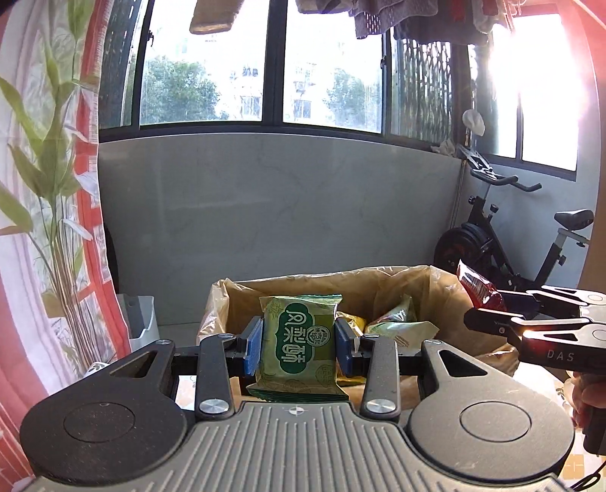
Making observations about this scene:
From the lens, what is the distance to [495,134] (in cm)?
151.4

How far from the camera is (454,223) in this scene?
70.33 inches

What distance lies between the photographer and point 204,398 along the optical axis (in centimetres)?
6.4

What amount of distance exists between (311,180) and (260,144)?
0.322 m

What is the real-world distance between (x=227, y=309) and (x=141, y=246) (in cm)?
118.2

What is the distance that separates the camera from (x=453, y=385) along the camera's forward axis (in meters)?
0.063

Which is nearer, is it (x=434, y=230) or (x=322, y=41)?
(x=322, y=41)

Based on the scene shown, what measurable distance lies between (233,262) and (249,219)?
0.235 m

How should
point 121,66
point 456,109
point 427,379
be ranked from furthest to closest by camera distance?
1. point 456,109
2. point 121,66
3. point 427,379

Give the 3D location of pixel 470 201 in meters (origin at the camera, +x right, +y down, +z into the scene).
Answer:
(1.026, -0.334, 1.422)

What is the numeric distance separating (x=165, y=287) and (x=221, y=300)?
1.228m

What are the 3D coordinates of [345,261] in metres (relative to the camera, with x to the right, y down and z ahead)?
(0.283, 0.022, 1.645)

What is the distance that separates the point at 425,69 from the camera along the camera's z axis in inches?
63.11

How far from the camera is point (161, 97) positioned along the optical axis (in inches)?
45.13

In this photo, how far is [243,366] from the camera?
0.100 metres

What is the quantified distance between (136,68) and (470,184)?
6.962ft

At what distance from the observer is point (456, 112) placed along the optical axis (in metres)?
1.713

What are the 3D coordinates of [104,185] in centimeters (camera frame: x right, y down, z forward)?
(-90.6, -34.2, 108.1)

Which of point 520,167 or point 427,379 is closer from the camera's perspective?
point 427,379

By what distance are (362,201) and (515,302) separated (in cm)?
141.3

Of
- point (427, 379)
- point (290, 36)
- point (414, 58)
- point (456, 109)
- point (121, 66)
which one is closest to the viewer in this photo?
point (427, 379)

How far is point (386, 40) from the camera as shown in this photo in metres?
1.367

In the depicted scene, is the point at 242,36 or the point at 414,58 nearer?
the point at 242,36
